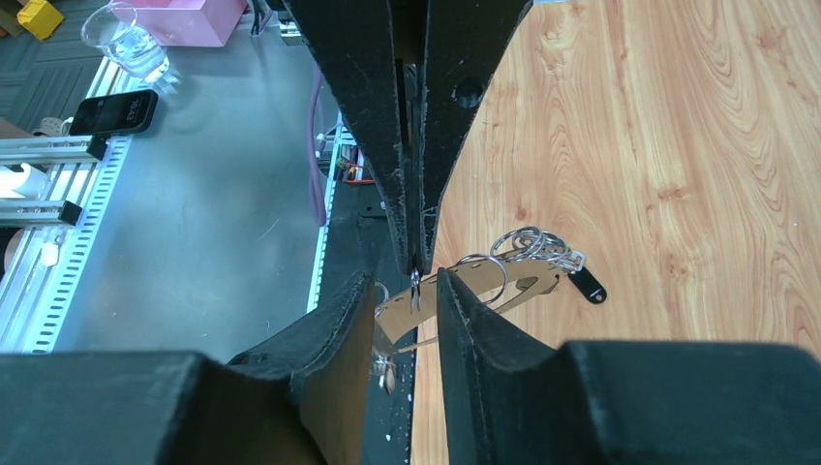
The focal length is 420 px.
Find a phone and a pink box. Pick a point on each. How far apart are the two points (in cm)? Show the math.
Phone: at (118, 113), depth ≈ 65.3 cm
Pink box: at (186, 23), depth ≈ 65.1 cm
Offset across the image ≈ 17.9 cm
Depth offset = 65.3 - 65.1 = 0.2 cm
Total distance = √(offset across the image² + depth offset²) = √(17.9² + 0.2²) = 17.9 cm
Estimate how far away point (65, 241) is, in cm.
58.9
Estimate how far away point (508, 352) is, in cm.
7.6
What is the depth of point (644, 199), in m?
0.472
